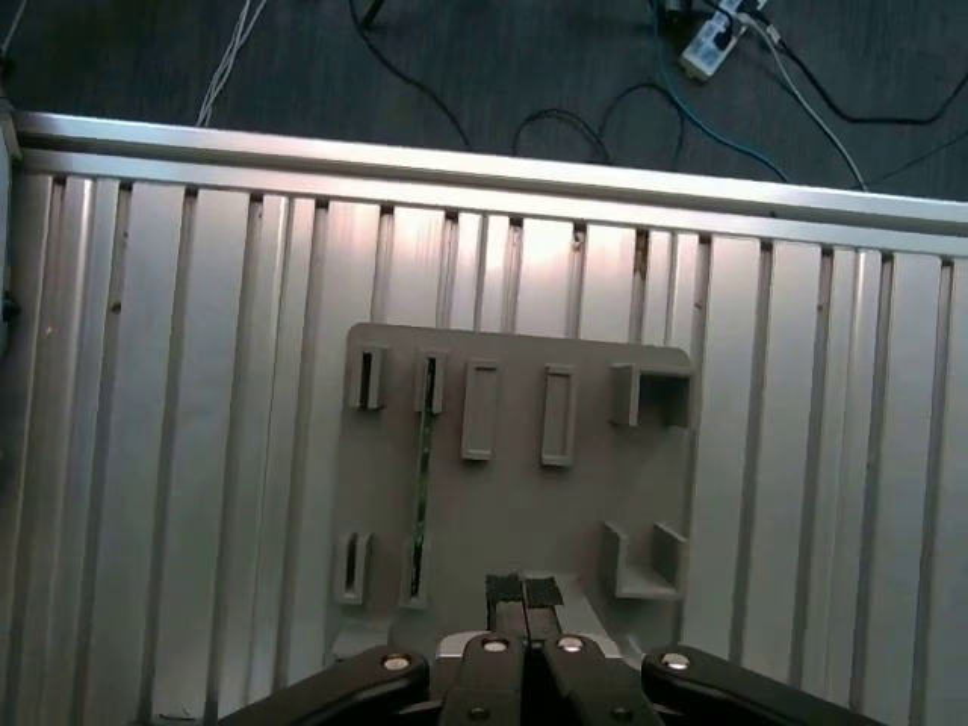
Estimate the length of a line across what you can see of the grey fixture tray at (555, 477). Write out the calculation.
Real size: about 21.2 cm
Edges: (335, 490), (686, 505)
Size in pixels = sqrt((686 - 335)^2 + (505 - 490)^2) = 351 px
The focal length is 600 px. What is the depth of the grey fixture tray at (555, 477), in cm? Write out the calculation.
Depth = focal length * real size / size in pixels = 600 * 21.2 / 351 = 36.2 cm
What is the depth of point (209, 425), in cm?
36.0
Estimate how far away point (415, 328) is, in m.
0.358
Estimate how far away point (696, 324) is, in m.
0.377
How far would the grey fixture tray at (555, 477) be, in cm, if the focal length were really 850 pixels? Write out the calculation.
Depth = focal length * real size / size in pixels = 850 * 21.2 / 351 = 51.3 cm
